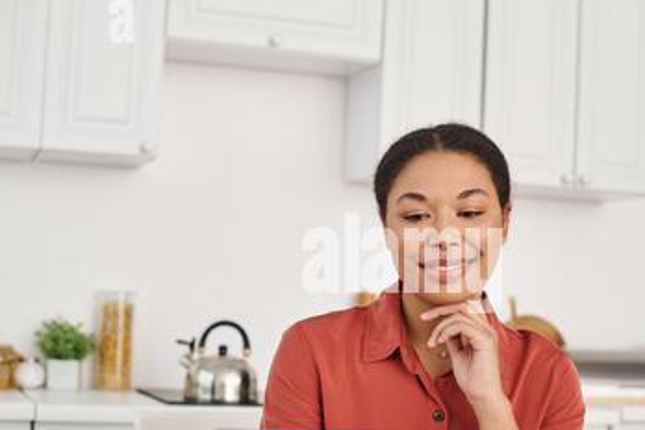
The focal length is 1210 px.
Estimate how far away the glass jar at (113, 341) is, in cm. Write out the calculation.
Opposite edges: (115, 291), (111, 390)
Real span ≈ 28.9 cm
Apparent span = √((115 − 111)² + (390 − 291)²) = 99 px
Distance from the camera = focal length × real span / apparent span = 1210 × 28.9 / 99 = 353.2 cm
